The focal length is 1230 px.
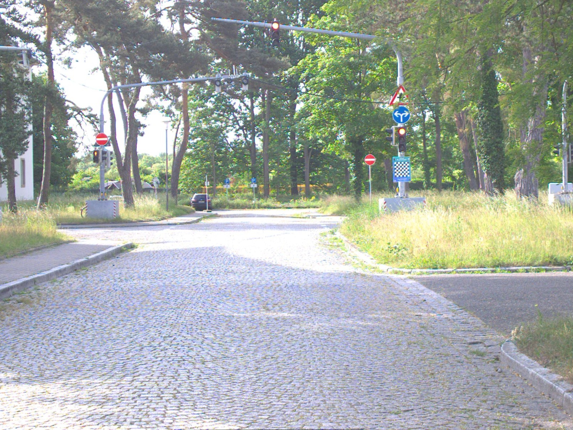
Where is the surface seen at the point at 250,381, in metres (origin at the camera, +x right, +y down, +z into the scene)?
(-0.29, 1.31, 9.73)

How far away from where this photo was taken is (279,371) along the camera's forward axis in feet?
33.9

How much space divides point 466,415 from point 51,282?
44.7 feet

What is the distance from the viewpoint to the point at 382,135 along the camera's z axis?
7497 cm

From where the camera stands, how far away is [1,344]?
1271cm

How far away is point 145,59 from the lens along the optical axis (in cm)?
6153

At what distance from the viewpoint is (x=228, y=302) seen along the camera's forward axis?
16.3 meters

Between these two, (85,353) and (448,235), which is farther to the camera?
(448,235)

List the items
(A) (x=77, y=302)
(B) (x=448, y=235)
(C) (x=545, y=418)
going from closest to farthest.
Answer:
(C) (x=545, y=418), (A) (x=77, y=302), (B) (x=448, y=235)

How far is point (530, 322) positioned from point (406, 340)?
2.22 m

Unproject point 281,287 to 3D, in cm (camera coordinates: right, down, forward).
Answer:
(-7, 110, 1869)

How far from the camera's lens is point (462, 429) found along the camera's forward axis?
7.96 meters

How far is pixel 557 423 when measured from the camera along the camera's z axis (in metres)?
8.41

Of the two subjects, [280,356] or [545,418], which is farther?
[280,356]

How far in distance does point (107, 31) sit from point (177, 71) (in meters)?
4.74

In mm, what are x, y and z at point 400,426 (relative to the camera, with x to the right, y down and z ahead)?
(745, 1364, 7990)

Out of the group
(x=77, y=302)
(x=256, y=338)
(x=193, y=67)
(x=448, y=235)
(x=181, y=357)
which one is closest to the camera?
(x=181, y=357)

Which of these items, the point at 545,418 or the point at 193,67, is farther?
the point at 193,67

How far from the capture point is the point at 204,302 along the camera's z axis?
16518 millimetres

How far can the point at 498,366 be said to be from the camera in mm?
10993

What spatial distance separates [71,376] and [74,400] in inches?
41.0

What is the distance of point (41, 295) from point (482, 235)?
867 centimetres

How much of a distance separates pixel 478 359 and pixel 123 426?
15.0 ft
